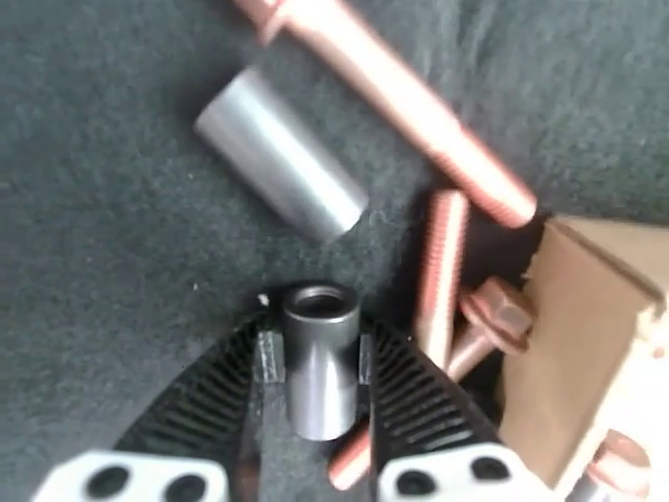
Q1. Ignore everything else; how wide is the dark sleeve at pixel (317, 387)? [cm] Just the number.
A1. 2

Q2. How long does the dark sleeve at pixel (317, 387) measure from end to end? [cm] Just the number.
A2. 4

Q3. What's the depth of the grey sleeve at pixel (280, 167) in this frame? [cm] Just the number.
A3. 10

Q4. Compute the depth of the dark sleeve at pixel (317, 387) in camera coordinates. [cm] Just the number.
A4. 12

